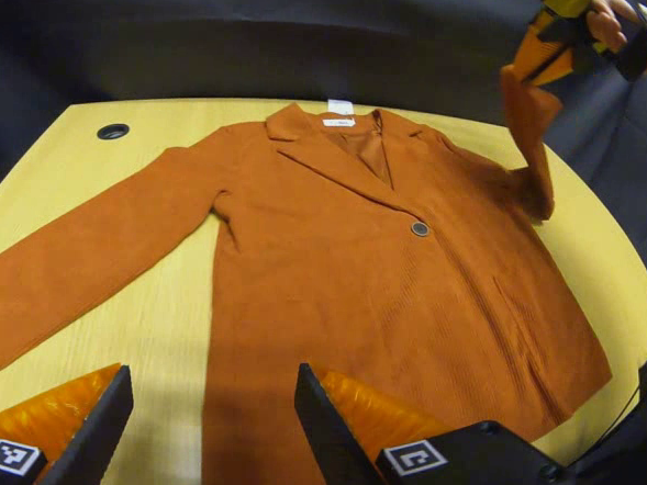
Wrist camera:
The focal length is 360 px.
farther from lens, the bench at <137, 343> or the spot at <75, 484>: The bench at <137, 343>.
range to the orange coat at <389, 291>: 325 mm.
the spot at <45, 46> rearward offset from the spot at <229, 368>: 128 mm.
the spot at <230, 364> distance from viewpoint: 241 mm.
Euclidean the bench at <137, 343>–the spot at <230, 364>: 76 mm.
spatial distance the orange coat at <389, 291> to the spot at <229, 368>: 164 mm.
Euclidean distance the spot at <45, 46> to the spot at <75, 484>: 682 mm.
